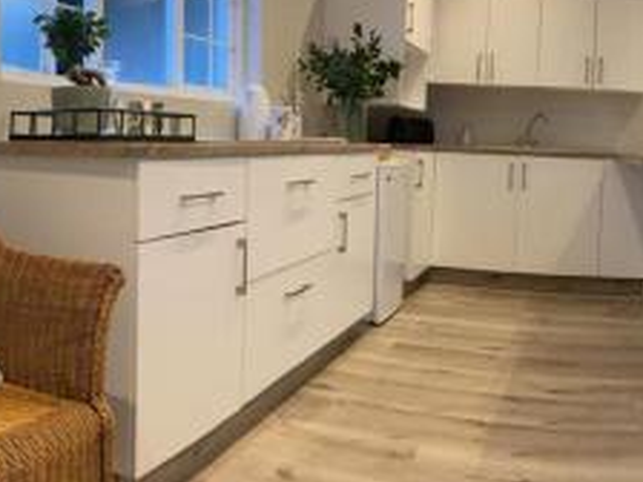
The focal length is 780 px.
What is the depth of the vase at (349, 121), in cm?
430.5
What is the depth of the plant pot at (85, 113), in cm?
197.5
